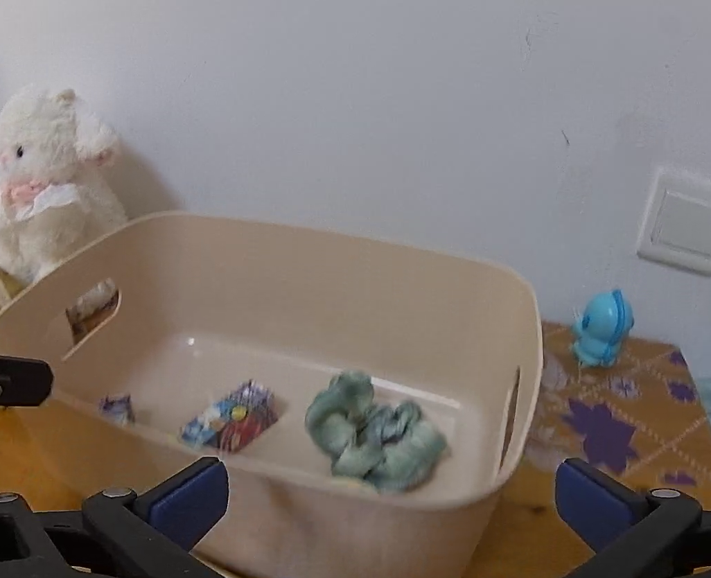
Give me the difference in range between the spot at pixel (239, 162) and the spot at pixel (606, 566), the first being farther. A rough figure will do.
Roughly 430 mm.
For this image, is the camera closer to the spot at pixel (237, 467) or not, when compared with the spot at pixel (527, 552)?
Yes.
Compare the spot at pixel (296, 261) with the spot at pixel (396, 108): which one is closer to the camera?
The spot at pixel (296, 261).
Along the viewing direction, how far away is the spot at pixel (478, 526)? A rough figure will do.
Roughly 187 mm.
